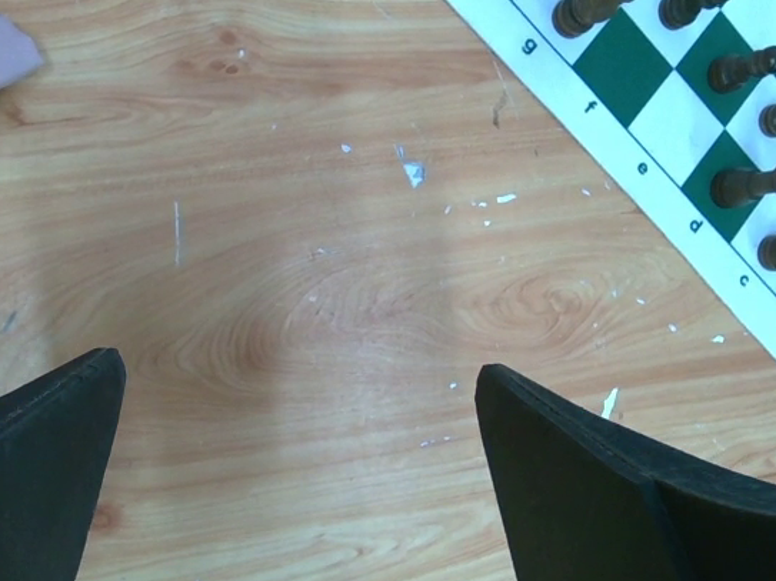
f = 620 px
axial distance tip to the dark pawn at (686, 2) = 18.0 centimetres
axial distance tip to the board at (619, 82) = 15.9 centimetres
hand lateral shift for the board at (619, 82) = right 13.5 centimetres
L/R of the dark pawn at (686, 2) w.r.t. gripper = right
